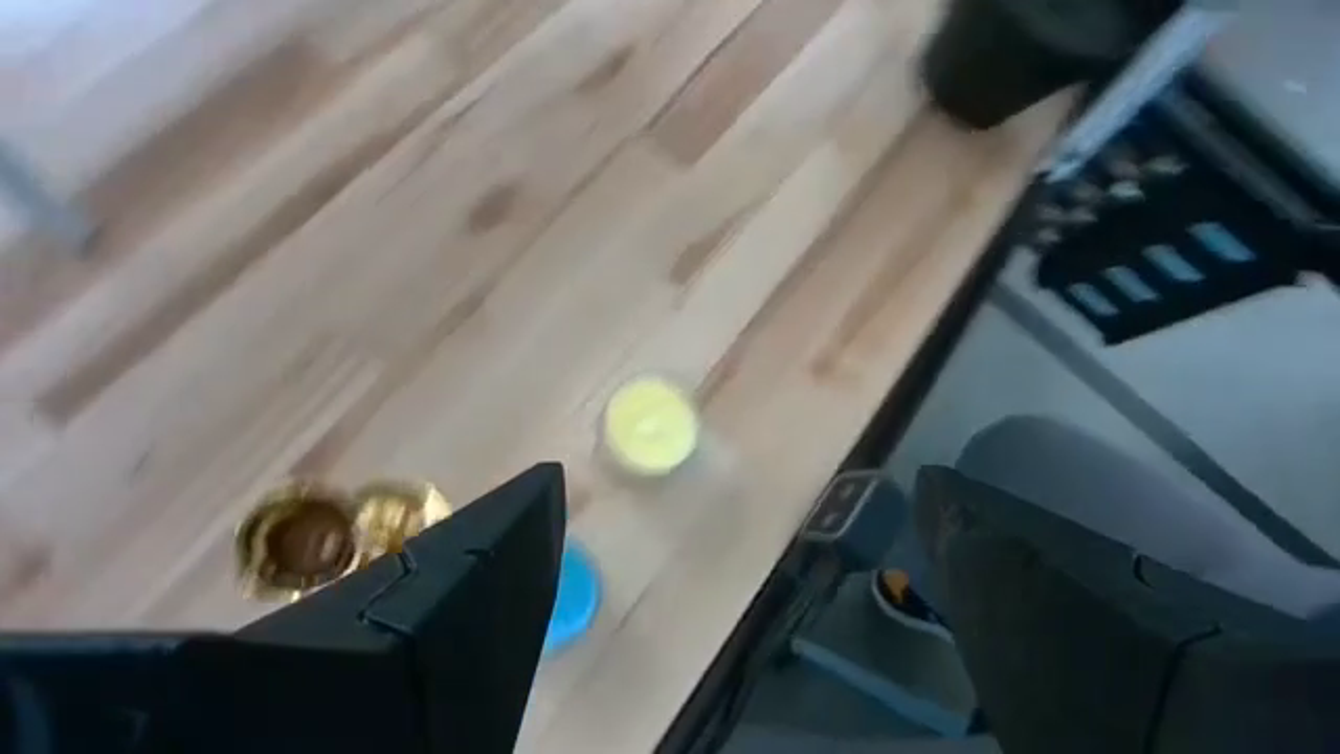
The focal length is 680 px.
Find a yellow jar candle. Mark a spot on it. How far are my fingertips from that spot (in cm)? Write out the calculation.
Where the fingertips would meet: pixel (737, 500), depth ≈ 11.0 cm
Yellow jar candle: pixel (650, 428), depth ≈ 34.2 cm
Forward = object depth - fingertip depth = 34.2 - 11.0 = 23.2 cm
Right of the fingertips ≈ -2.2 cm
Down from the fingertips ≈ 0.4 cm
Straight-line distance = √(forward² + right² + down²) = √(23.2² + (-2.2)² + 0.4²) = 23.3 cm
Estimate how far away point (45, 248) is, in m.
0.329
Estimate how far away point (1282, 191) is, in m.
0.531
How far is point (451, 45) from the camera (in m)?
0.410
